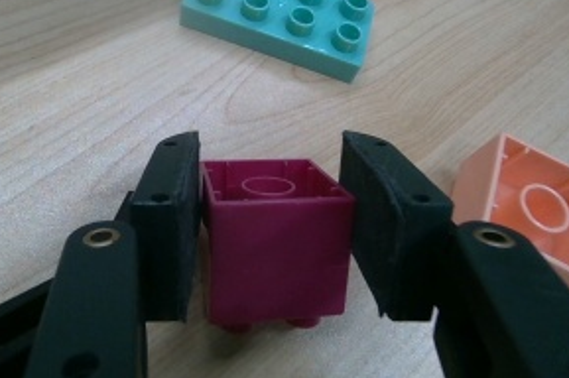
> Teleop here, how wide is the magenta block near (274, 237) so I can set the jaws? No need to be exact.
around 0.03 m
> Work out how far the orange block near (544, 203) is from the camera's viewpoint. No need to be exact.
around 0.11 m
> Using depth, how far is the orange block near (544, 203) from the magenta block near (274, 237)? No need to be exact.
around 0.08 m
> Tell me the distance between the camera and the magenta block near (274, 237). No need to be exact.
around 0.08 m
